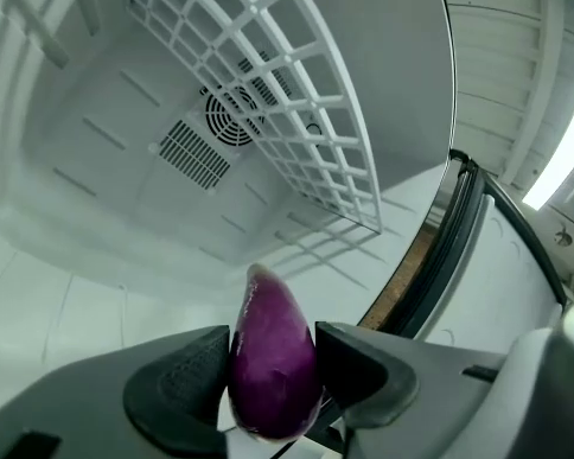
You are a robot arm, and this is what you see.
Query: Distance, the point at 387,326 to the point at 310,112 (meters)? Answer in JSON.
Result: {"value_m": 0.335}
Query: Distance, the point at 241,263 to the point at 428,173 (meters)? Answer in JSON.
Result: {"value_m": 0.338}
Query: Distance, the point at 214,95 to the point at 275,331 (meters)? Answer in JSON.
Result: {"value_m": 0.225}
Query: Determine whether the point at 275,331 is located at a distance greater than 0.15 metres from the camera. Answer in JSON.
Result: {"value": false}
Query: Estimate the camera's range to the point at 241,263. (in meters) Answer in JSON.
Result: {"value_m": 0.313}
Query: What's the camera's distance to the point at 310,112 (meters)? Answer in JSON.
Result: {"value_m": 0.278}
